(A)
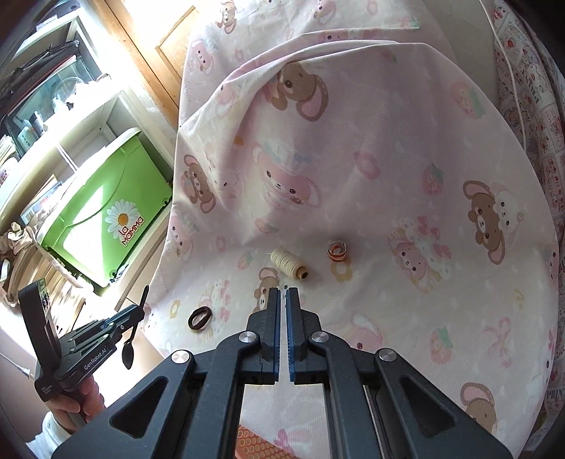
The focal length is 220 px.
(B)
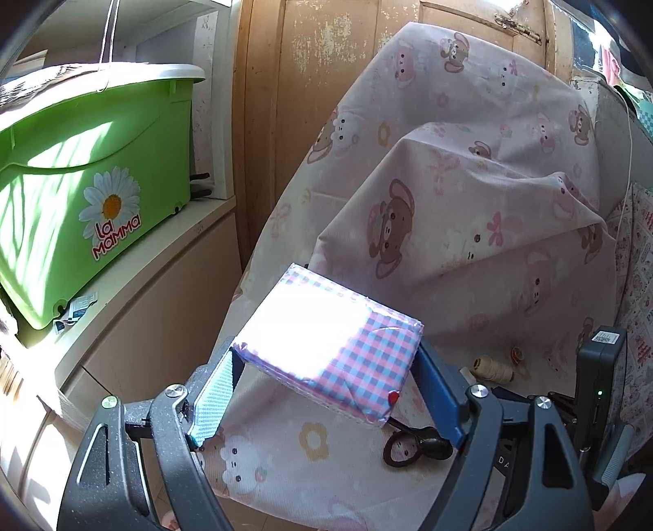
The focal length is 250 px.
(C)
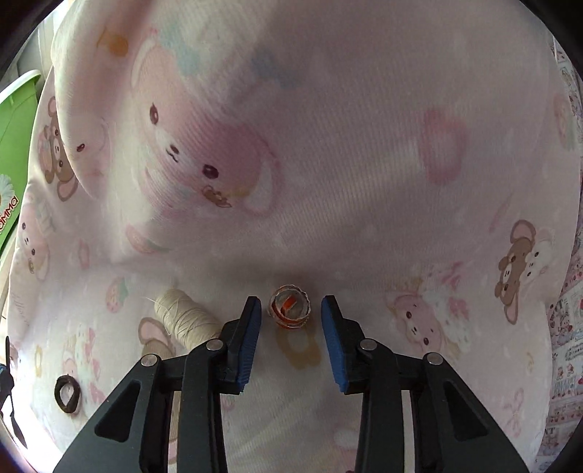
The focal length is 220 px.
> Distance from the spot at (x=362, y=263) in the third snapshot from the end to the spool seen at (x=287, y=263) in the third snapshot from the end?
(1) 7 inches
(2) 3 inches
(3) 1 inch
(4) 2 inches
(2) 3 inches
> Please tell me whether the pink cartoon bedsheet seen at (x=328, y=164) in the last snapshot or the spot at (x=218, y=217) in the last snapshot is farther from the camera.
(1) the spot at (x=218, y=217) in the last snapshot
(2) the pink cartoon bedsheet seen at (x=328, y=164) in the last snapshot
(1) the spot at (x=218, y=217) in the last snapshot
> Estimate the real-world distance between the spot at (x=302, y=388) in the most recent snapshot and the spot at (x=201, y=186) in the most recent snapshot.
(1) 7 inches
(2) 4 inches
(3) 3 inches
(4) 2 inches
(2) 4 inches
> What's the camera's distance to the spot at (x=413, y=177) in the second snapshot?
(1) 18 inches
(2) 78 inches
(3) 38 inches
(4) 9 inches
(4) 9 inches
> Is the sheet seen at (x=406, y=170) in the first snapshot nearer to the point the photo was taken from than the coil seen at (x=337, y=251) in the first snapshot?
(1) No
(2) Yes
(2) Yes
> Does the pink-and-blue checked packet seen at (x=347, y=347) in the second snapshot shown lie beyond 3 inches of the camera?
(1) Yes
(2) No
(1) Yes
